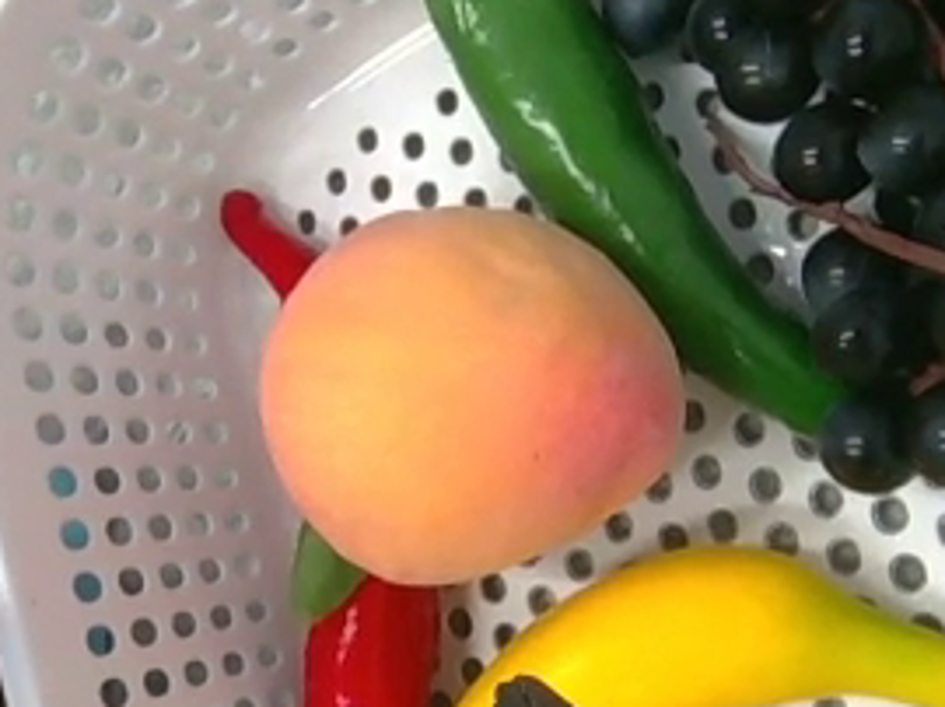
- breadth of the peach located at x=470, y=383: 7.1 centimetres
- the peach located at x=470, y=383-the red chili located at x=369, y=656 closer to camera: the peach
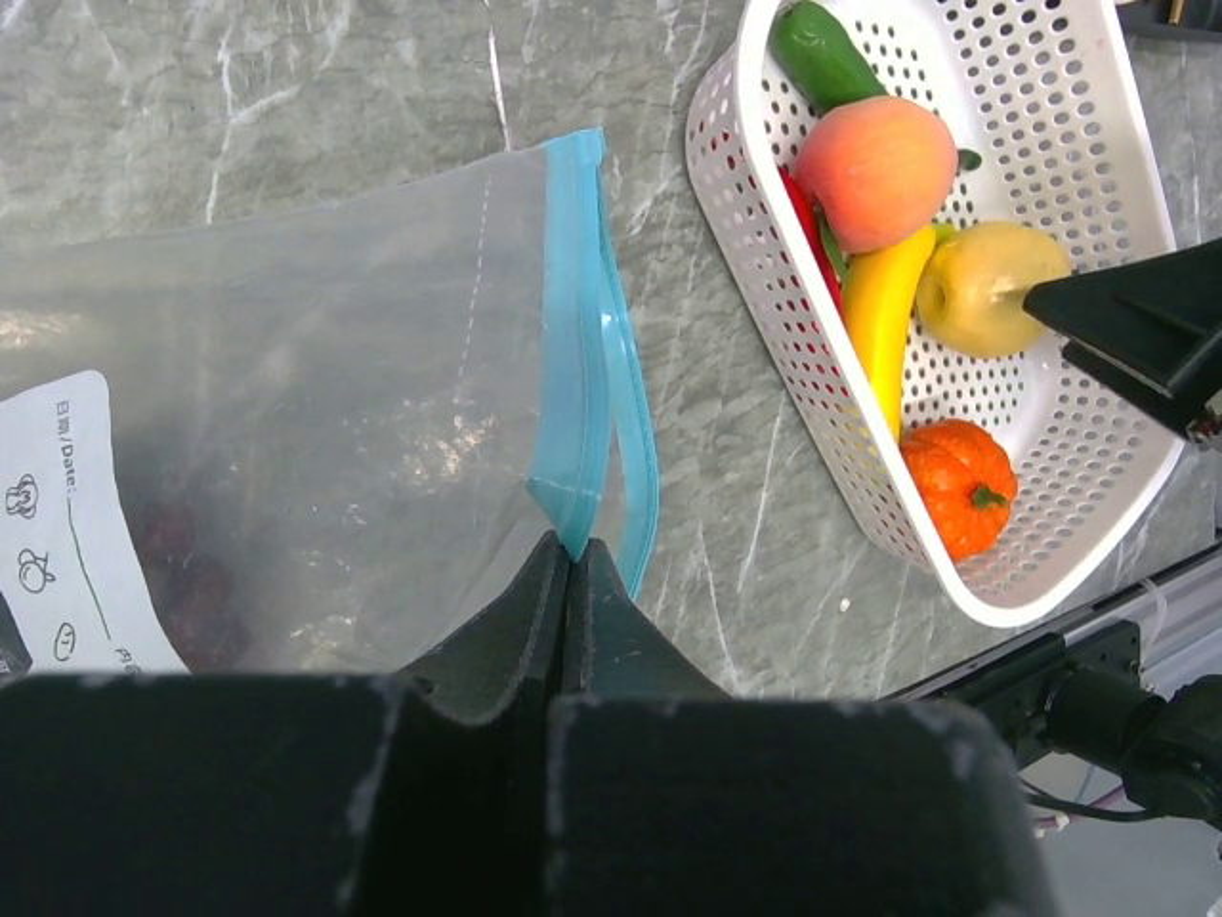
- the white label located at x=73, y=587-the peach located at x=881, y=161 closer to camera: the white label
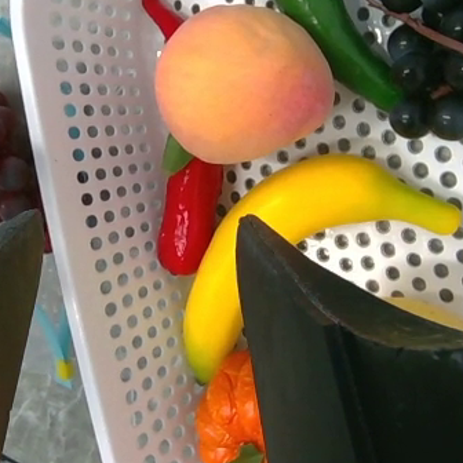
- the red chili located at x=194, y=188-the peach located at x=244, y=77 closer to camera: the peach
